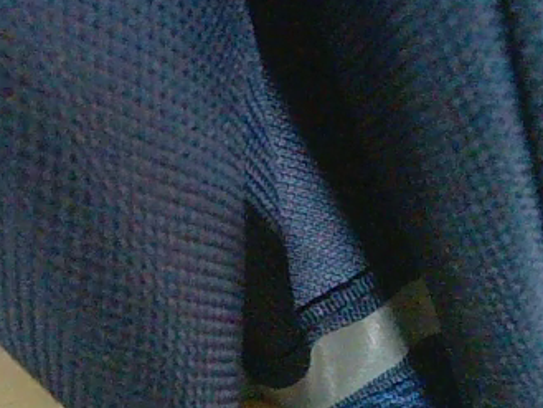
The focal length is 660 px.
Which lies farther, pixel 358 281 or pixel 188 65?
pixel 358 281

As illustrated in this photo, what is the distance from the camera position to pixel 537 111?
0.210 feet

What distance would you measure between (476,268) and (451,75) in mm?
23

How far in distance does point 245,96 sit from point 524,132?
27 millimetres

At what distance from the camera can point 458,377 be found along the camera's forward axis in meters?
0.087

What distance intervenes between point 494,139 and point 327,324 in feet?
0.111

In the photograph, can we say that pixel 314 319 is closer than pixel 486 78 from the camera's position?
No

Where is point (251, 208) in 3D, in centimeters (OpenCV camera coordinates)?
(-0.2, 0.1, 7.2)

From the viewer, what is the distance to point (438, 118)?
6.6cm

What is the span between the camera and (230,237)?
0.202 feet

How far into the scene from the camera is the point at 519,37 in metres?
0.061

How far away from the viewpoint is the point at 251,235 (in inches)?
2.92

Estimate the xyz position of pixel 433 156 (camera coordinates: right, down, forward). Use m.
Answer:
(0.016, -0.005, 0.069)

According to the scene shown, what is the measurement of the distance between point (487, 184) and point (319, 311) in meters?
0.028

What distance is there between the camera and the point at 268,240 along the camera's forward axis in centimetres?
7.6

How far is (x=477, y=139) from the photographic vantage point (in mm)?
66

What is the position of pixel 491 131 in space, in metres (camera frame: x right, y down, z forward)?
(0.021, -0.007, 0.065)

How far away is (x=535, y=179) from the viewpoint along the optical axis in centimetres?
6.8

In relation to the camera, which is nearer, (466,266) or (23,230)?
(23,230)

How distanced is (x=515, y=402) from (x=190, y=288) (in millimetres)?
48
